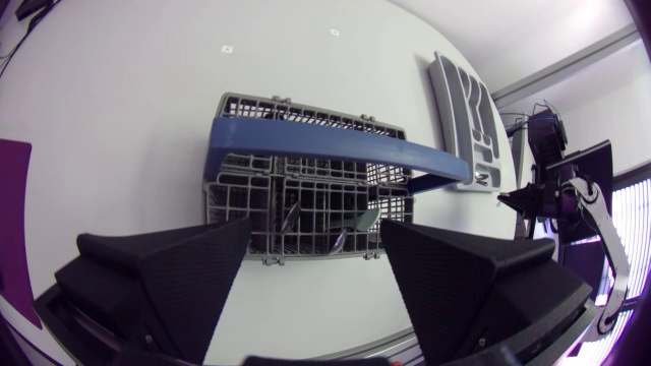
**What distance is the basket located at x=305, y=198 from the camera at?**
About 0.212 m.

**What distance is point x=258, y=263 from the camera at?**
About 0.286 m.

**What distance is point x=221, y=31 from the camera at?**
About 0.339 m.

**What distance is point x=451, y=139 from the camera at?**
About 0.457 m.

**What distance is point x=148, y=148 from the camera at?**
About 0.259 m.

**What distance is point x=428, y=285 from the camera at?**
About 0.066 m.

